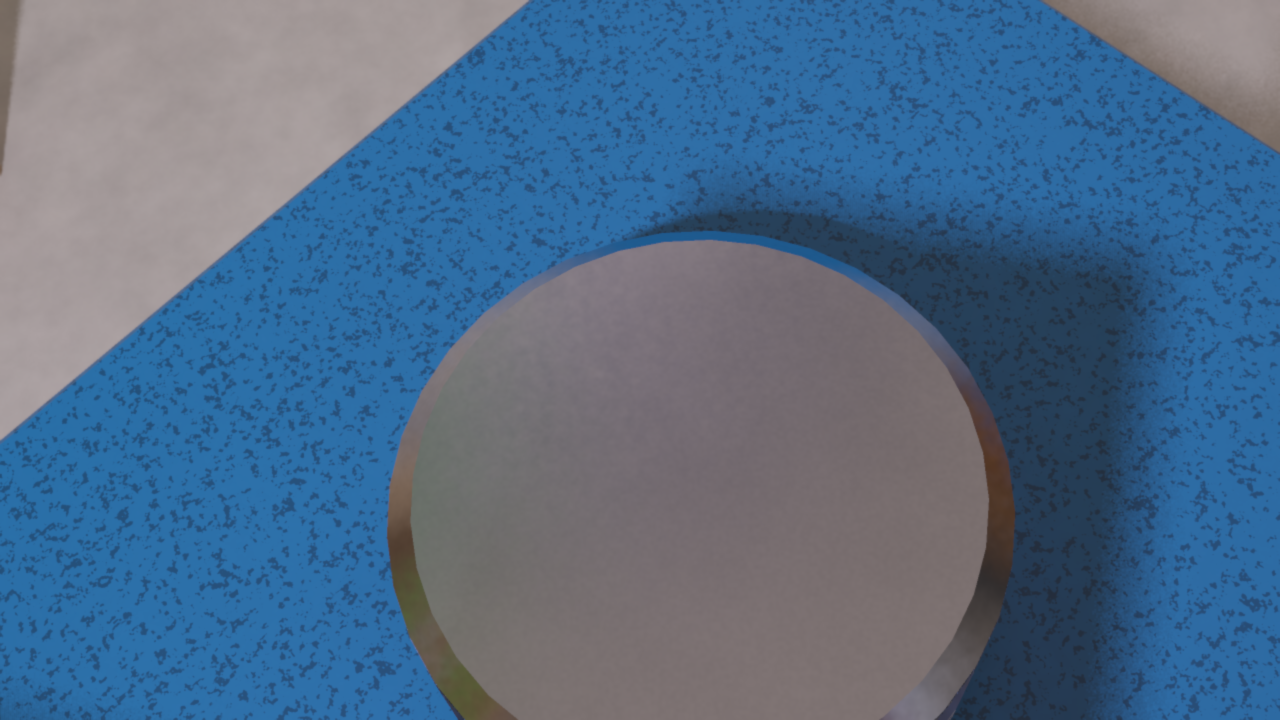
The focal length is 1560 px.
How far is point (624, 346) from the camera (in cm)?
21.8
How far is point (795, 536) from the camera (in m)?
0.204
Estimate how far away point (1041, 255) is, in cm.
26.1
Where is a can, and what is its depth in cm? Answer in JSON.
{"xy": [701, 496], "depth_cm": 20.7}
